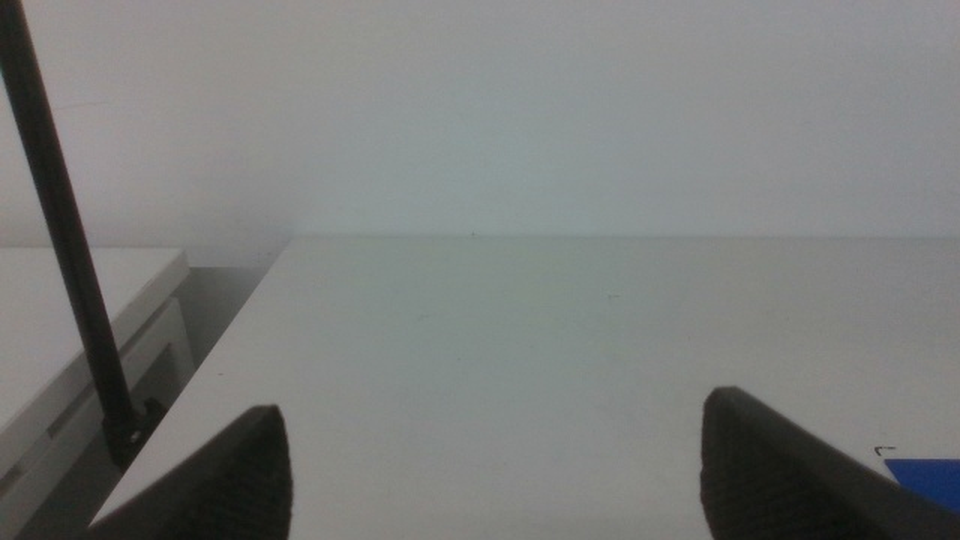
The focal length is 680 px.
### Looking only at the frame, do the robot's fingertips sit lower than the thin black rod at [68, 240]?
Yes.

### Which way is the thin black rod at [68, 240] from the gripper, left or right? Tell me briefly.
Easy: left.

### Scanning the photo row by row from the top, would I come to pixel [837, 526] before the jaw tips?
No.

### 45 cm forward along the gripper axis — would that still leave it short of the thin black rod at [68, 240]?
No.

